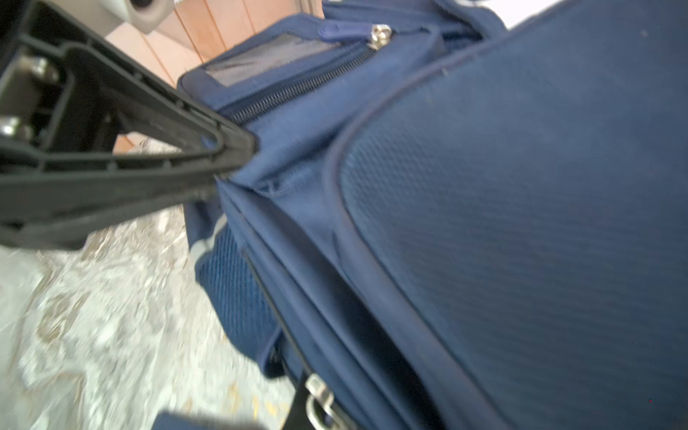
does the point at (54, 295) exceed 500 millimeters in distance from the camera
A) Yes B) No
B)
Along the viewing direction, how far away is the point at (288, 112)?
A) 49 millimeters B) 102 millimeters
B)
Order the point at (549, 34) and the point at (514, 226) by distance to the camera: which is closest?
A) the point at (514, 226) B) the point at (549, 34)
A)
From where this photo was taken, how far away is the point at (201, 357)?
A) 887 millimeters B) 188 millimeters C) 408 millimeters
B)
The point at (433, 81) — depth?
A) 167 millimeters B) 80 millimeters
B)
Estimate depth: the point at (141, 27).
A) 117 millimeters B) 227 millimeters
A)
What's the distance between the point at (288, 112) and the point at (433, 81)?
A) 57 millimeters B) 123 millimeters
A)
